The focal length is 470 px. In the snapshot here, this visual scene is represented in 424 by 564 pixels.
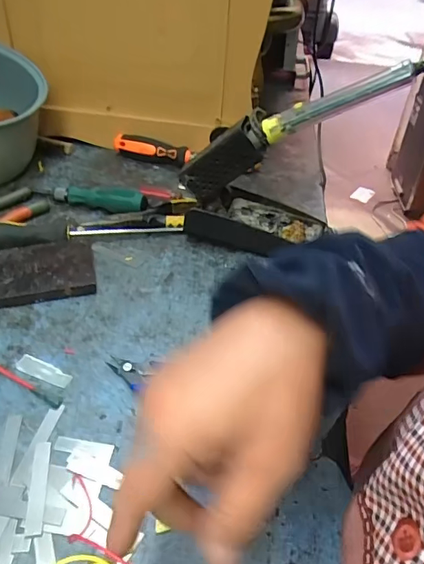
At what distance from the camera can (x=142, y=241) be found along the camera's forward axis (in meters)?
0.55

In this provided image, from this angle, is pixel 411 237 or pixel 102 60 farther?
pixel 102 60

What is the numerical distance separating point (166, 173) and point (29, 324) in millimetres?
329

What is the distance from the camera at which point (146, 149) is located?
69.2 cm

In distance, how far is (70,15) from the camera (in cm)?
59.4

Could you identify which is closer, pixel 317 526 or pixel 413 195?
pixel 317 526

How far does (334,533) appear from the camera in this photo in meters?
0.32

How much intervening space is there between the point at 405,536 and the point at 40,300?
0.38m

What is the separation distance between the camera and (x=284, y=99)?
40.71 inches

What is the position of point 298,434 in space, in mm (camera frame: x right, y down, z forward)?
(42, 73, 226)

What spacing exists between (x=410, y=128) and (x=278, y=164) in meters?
1.93

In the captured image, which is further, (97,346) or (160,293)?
(160,293)

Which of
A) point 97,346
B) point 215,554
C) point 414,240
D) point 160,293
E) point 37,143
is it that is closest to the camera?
point 215,554

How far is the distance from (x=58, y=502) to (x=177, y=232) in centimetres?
32.8

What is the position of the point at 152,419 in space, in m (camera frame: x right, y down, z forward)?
(-0.028, 0.066, 0.224)

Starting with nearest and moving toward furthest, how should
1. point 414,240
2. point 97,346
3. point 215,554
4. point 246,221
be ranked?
1. point 215,554
2. point 414,240
3. point 97,346
4. point 246,221

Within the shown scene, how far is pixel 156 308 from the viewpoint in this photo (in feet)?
1.55

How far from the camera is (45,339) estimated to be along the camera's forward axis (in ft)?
1.43

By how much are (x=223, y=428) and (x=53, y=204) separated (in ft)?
1.52

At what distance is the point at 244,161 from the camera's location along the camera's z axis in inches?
19.20

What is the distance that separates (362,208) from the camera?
7.537 ft

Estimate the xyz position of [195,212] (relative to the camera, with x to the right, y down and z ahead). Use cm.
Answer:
(-1.9, -7.9, 52.7)

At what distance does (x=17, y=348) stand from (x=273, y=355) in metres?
0.28
